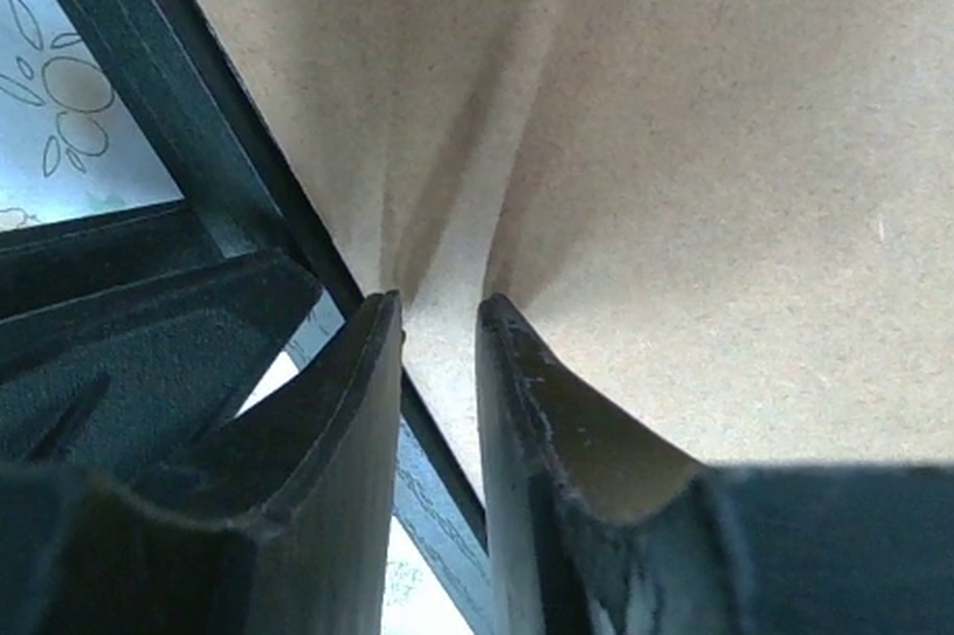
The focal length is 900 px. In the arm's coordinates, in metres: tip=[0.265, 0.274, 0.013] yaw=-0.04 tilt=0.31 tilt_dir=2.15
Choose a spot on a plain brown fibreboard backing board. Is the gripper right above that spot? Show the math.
Plain brown fibreboard backing board: pixel (761, 9)
Where the gripper would land: (440, 300)
Gap right in the image ≈ 0.042 m
Gap up in the image ≈ 0.056 m
Image right, in the arm's axes = (cos(yaw), sin(yaw)) = (cos(-0.04), sin(-0.04)) = (0.999, -0.040)
Image up, in the arm's axes = (-sin(yaw), cos(yaw)) = (0.040, 0.999)
Move = gap right × image right + gap up × image up = 0.042 × (0.999, -0.040) + 0.056 × (0.040, 0.999) = (0.044, 0.054) m
New position = tip + move = (0.265, 0.274) + (0.044, 0.054) = (0.309, 0.328) m
Distance to move = √(0.044² + 0.054²) = 0.070 m
Lined up (within 0.02 m)? 0.070 ≥ 0.02, so no
